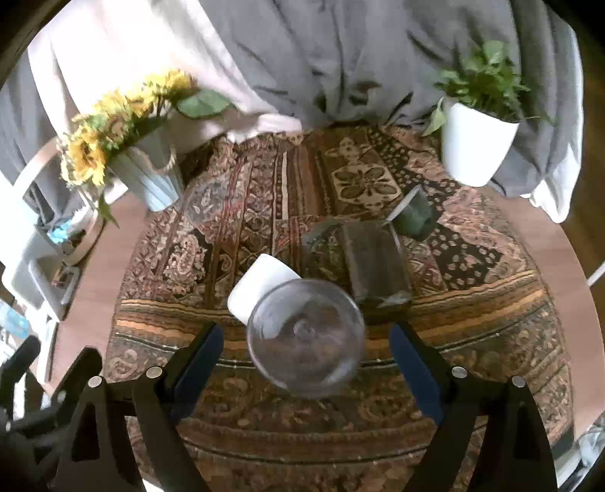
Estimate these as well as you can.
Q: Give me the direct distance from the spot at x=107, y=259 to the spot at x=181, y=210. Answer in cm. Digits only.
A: 20.8
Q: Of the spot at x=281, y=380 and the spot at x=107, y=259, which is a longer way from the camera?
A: spot at x=107, y=259
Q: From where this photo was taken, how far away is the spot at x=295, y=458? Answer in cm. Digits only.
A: 15.3
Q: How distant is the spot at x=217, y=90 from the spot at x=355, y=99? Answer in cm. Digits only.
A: 27.0
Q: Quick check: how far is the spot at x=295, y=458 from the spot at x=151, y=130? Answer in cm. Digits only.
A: 49.4
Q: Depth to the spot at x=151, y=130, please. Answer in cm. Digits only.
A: 30.3
